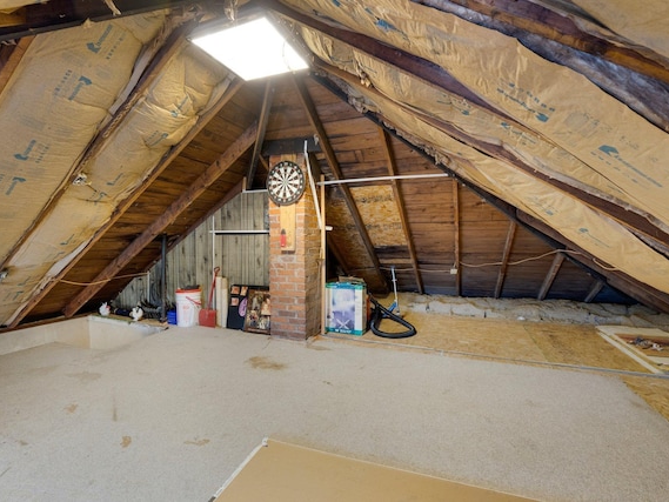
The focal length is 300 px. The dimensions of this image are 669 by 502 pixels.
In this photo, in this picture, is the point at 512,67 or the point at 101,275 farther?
the point at 101,275

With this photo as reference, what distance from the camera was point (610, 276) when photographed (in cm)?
343

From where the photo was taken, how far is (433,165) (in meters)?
3.12

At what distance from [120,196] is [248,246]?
5.08 feet

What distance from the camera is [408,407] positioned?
82.5 inches

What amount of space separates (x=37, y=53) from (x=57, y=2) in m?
0.34

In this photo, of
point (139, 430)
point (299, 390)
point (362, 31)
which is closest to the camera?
point (362, 31)

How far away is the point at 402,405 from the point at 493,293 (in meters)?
3.41

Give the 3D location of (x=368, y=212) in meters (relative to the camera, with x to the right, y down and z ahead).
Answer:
(0.45, -0.51, 3.92)

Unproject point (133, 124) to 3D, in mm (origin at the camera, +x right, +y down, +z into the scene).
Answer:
(-1518, -959, 2251)

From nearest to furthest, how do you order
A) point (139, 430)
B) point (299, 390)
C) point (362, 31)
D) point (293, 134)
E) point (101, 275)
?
1. point (362, 31)
2. point (139, 430)
3. point (299, 390)
4. point (293, 134)
5. point (101, 275)

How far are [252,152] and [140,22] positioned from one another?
1.81 meters

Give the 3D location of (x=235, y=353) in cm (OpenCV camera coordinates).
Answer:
(-101, 105, 305)

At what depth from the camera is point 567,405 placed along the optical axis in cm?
211

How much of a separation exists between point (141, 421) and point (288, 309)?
1.70m

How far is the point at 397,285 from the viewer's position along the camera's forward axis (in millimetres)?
5208

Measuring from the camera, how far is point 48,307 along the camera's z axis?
3.86m

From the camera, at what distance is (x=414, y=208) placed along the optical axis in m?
3.70

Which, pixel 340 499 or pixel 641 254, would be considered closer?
pixel 340 499

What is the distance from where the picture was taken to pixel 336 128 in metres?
3.09

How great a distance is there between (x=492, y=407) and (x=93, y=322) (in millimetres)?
5052

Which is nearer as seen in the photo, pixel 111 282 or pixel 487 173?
pixel 487 173

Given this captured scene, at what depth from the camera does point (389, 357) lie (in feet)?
9.67
